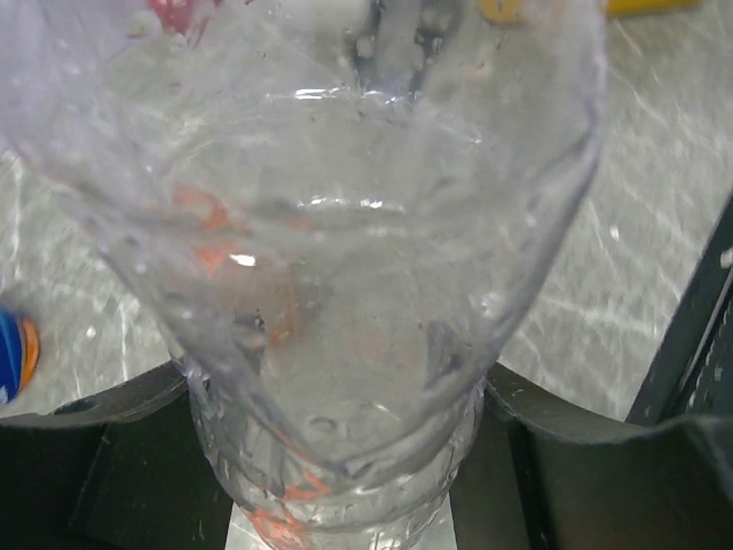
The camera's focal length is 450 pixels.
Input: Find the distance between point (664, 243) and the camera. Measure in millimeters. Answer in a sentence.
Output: The depth of point (664, 243) is 409 millimeters.
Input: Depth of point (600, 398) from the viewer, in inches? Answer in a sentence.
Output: Point (600, 398) is at a depth of 14.1 inches.
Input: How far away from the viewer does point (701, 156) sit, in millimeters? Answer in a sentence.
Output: Seen from the camera, point (701, 156) lies at a depth of 442 millimeters.
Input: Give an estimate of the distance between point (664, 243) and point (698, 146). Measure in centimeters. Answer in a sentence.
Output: Measured point to point, point (664, 243) and point (698, 146) are 12.4 centimeters apart.
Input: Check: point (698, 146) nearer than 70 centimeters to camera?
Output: Yes.
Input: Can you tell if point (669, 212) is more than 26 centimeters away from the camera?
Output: Yes.
